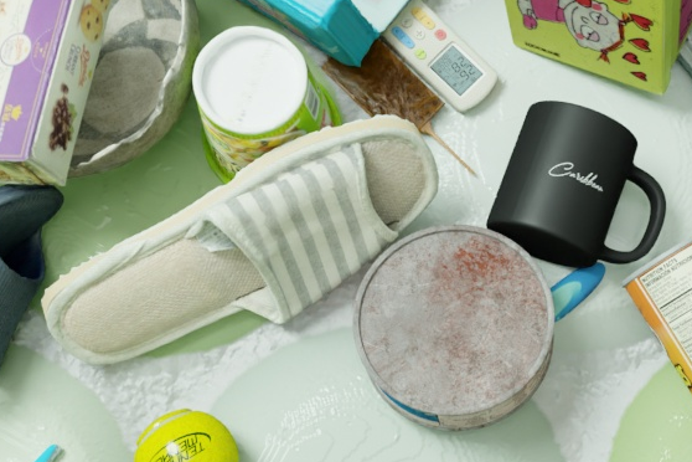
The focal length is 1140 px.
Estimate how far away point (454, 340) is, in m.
0.727
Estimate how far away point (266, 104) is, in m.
0.698
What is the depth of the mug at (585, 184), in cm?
76.4
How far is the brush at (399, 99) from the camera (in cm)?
79.4
